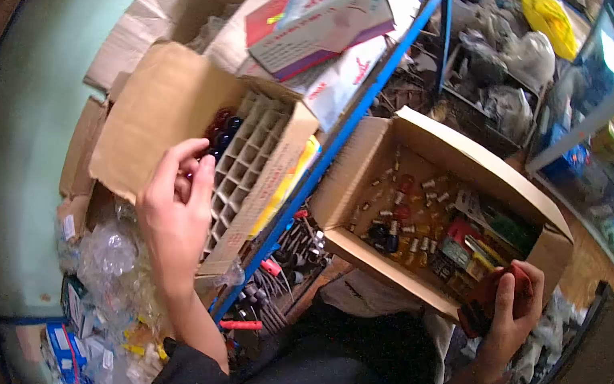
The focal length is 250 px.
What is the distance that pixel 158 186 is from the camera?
18.3 cm

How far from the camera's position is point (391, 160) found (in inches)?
16.13

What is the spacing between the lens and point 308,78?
0.988ft

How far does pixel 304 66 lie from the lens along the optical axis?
289 millimetres

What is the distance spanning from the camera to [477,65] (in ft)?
2.419

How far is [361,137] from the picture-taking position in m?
0.357

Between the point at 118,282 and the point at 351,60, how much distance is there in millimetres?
573

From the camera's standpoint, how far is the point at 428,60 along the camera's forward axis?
0.949 metres

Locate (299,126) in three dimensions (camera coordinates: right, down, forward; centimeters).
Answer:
(-0.9, -7.6, 27.7)

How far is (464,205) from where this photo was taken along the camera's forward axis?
0.325 metres

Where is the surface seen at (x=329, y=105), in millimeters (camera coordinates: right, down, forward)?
(32, -119, 327)

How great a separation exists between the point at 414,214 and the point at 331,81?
0.253 metres

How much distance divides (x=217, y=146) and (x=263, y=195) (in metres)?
0.096

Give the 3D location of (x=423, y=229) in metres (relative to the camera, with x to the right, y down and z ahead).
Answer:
(0.197, 0.062, 0.383)

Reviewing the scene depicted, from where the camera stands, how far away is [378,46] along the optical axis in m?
0.333

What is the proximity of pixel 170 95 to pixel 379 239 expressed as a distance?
0.403m
